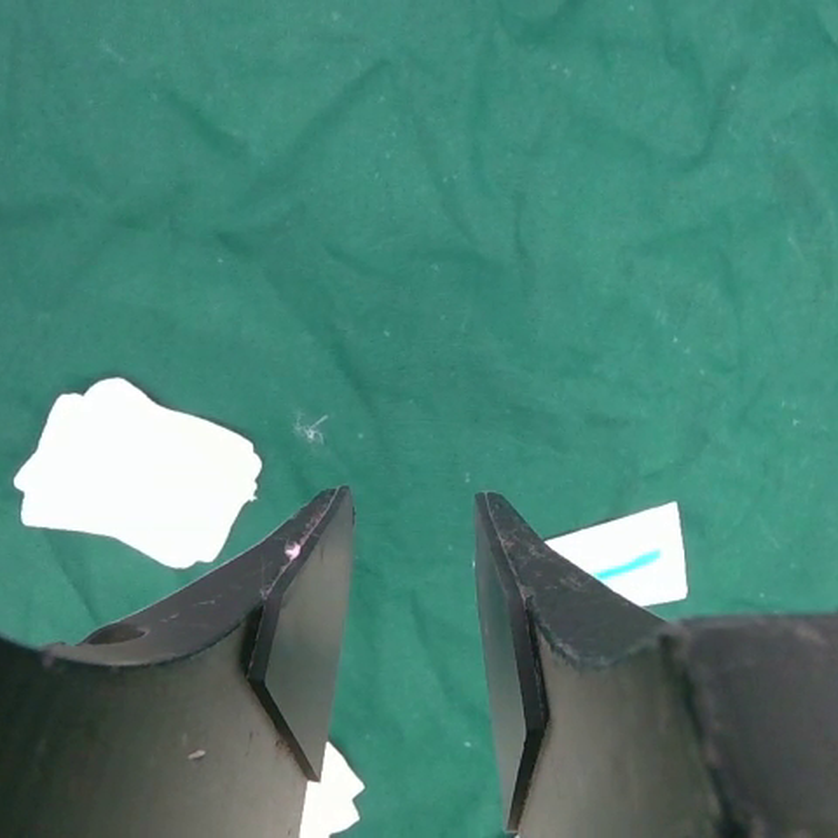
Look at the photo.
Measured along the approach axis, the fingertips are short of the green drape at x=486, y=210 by 0.14 m.
